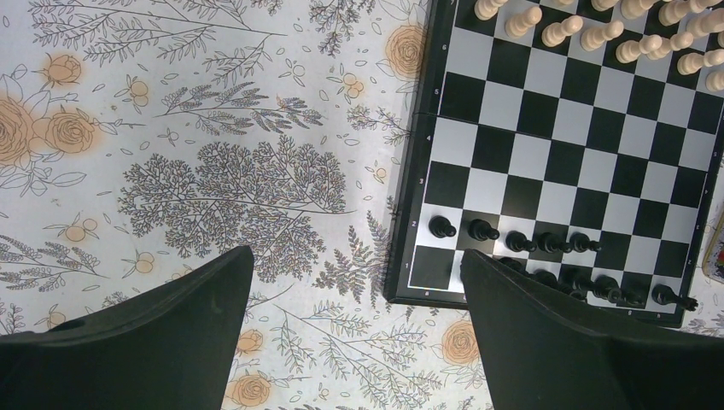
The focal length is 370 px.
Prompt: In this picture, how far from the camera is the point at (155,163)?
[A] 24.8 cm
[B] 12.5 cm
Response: A

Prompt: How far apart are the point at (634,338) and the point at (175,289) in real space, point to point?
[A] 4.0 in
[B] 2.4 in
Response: A

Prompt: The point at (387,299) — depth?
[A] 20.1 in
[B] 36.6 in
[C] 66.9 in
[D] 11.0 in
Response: D

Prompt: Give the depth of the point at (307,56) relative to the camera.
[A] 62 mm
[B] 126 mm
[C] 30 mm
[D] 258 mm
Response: D

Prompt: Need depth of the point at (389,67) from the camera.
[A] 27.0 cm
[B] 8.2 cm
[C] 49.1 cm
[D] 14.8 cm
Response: A

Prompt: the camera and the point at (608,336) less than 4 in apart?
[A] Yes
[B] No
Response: A

